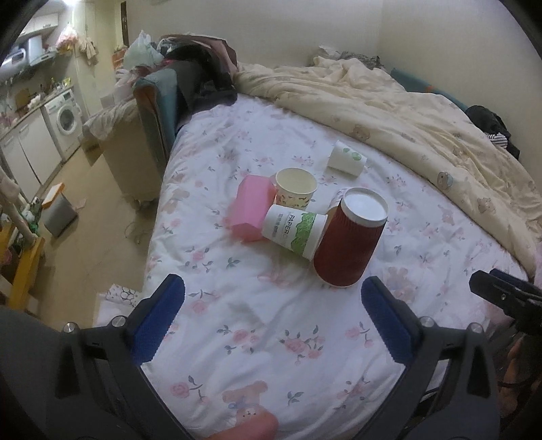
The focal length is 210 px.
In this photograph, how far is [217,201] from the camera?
15.02 inches

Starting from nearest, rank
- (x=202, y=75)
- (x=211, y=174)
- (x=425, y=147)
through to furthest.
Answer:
(x=211, y=174) < (x=425, y=147) < (x=202, y=75)

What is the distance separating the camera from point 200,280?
10.51 inches

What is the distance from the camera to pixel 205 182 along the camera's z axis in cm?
40.0

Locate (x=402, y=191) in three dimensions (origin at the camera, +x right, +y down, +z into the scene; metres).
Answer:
(0.311, -0.060, 0.425)

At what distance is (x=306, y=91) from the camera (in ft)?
2.21

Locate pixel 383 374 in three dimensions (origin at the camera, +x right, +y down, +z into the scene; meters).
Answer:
(0.138, 0.195, 0.175)

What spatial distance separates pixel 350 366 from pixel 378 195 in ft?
0.71

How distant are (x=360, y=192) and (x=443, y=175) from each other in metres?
0.39

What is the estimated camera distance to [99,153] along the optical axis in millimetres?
697

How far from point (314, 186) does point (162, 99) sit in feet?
1.46

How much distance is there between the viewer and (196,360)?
0.19 metres

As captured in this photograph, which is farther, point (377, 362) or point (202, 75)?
point (202, 75)

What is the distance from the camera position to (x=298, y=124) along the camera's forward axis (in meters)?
0.63

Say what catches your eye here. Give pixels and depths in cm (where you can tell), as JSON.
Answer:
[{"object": "dark red ribbed paper cup", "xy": [349, 244], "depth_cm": 23.1}, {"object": "cream duvet", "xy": [407, 112], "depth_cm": 68.7}, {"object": "pink box", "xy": [252, 212], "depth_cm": 30.7}, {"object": "grey bin", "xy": [59, 212]}, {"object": "cream patterned cup", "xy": [295, 190], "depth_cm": 32.3}]

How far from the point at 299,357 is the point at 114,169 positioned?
1.00 meters

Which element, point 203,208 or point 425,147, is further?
point 425,147

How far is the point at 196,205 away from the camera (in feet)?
1.17
